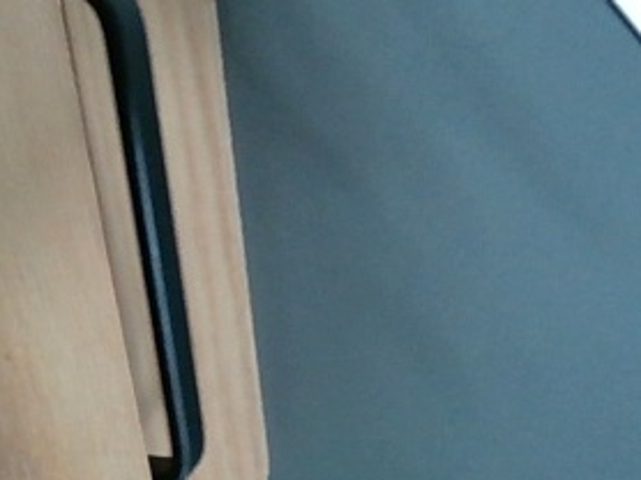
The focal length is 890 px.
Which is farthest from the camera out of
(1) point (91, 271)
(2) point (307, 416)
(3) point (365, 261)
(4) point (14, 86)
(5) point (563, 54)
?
(2) point (307, 416)

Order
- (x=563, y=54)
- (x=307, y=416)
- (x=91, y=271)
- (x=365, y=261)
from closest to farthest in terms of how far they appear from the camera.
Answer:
(x=91, y=271) < (x=563, y=54) < (x=365, y=261) < (x=307, y=416)

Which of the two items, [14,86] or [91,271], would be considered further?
[91,271]

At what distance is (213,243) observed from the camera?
0.37 metres

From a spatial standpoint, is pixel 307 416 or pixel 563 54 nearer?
pixel 563 54

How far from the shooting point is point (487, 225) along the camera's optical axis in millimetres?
361

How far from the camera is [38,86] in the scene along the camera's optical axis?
17.3 cm

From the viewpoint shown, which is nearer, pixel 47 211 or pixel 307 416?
pixel 47 211

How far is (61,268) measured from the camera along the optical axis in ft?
0.60

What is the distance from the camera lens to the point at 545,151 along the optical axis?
13.49 inches

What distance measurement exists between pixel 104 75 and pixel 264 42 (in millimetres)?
104

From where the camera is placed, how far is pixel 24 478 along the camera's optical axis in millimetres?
172

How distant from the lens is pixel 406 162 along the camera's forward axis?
36.3cm

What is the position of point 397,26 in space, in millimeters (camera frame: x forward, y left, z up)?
(343, -29, 81)

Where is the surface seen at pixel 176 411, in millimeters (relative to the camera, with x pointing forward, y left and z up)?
(276, 46, -54)

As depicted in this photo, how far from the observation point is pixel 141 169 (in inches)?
9.67

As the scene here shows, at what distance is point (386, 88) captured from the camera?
35.4 cm

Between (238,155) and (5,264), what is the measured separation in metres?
0.23

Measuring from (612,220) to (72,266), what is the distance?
0.746ft

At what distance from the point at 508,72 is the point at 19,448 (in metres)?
0.23

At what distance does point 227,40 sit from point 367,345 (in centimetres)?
14.6

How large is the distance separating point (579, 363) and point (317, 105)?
151 mm

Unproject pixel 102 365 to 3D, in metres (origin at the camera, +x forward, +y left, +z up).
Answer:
(0.195, 0.049, -0.028)
